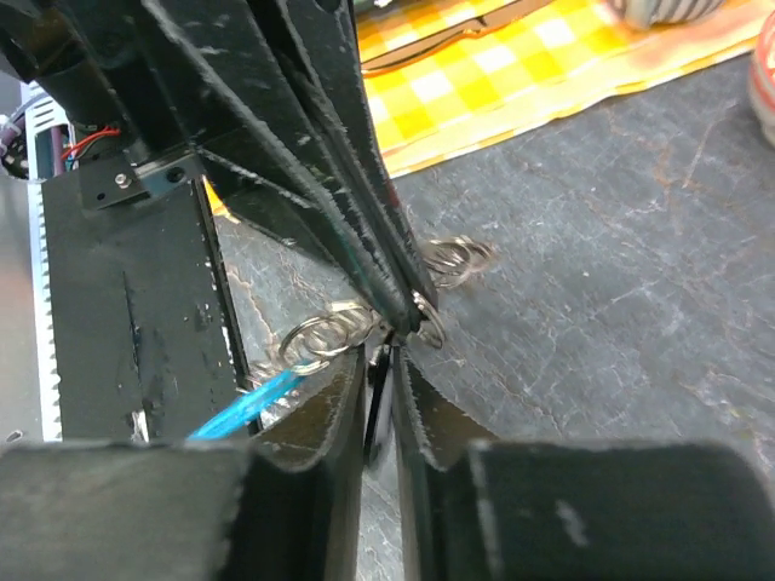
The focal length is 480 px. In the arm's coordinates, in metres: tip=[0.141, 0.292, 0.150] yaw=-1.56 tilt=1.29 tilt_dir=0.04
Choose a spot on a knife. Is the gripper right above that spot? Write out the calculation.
Knife: pixel (497, 18)
Spot straight below the gripper: (407, 424)
Error right in the picture ≈ 0.080 m
Error up in the picture ≈ 0.311 m
Picture right, in the arm's axes = (cos(yaw), sin(yaw)) = (cos(-1.56), sin(-1.56)) = (0.011, -1.000)
Picture up, in the arm's axes = (-sin(yaw), cos(yaw)) = (1.000, 0.011)
Move = error right * picture right + error up * picture up = 0.080 * (0.011, -1.000) + 0.311 * (1.000, 0.011) = (0.312, -0.077) m
New position = tip + move = (0.141, 0.292) + (0.312, -0.077) = (0.453, 0.215) m
Length of the move = sqrt(0.312^2 + (-0.077)^2) = 0.321 m
Lined up (within 0.02 m)? 0.321 >= 0.02, so no
